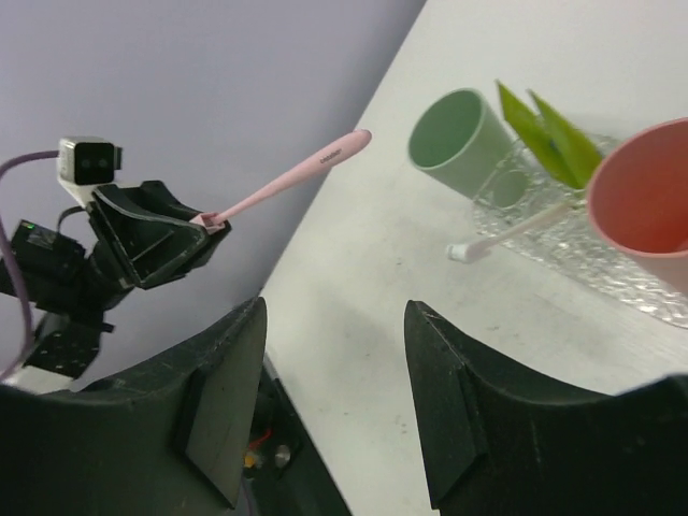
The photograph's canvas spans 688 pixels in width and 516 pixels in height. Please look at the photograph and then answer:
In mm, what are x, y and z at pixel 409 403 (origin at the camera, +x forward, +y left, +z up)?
(475, -76, -165)

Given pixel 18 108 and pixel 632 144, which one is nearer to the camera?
pixel 632 144

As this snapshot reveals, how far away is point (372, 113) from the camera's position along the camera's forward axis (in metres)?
0.77

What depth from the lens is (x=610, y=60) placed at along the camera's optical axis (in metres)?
0.44

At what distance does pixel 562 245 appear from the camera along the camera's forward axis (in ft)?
1.32

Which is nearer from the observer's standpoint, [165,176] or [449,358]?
[449,358]

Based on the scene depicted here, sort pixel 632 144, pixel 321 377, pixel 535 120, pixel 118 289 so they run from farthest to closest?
pixel 321 377 > pixel 118 289 > pixel 535 120 > pixel 632 144

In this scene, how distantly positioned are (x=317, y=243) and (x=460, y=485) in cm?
67.5

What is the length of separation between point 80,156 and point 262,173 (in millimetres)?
444

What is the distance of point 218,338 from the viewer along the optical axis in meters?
0.10

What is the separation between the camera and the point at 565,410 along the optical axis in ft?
0.14

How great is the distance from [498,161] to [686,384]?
1.268 ft

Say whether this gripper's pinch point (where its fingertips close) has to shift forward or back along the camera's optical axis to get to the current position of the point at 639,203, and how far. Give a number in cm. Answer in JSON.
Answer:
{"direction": "forward", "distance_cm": 14.0}

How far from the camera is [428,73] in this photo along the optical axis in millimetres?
683

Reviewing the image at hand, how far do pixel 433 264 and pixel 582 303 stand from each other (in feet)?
0.60

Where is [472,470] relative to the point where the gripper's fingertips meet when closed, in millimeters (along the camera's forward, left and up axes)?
(-76, -26, -19)

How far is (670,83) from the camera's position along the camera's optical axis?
0.39 metres

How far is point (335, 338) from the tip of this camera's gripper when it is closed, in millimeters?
475

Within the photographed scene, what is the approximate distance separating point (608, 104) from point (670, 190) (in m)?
0.18

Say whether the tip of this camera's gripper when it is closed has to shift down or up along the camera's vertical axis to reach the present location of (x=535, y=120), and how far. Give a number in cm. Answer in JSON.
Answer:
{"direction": "up", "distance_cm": 12.7}

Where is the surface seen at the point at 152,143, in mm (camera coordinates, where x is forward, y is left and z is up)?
(710, 320, 191)

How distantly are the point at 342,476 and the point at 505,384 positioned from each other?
0.50m

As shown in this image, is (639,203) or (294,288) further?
(294,288)

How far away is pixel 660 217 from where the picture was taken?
0.30 metres

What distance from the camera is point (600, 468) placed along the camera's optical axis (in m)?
0.04

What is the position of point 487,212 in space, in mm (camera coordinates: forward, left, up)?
(487, -168, 51)

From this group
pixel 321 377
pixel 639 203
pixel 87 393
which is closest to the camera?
pixel 87 393
